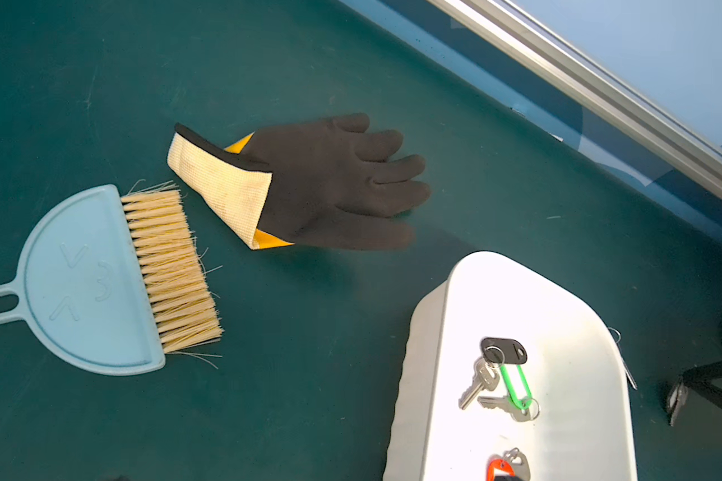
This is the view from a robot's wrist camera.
Determine whether the white storage box at (494,301) lies to the left or right of the gripper fingers in image coordinates.
Answer:
right
The black glove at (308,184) doesn't move. Which way, right or left, does the white storage box at (494,301) need to travel in the image to reach it?
Answer:
left
Which direction on screen, down or up, brings the white storage box at (494,301) to the black glove?
Answer:
up
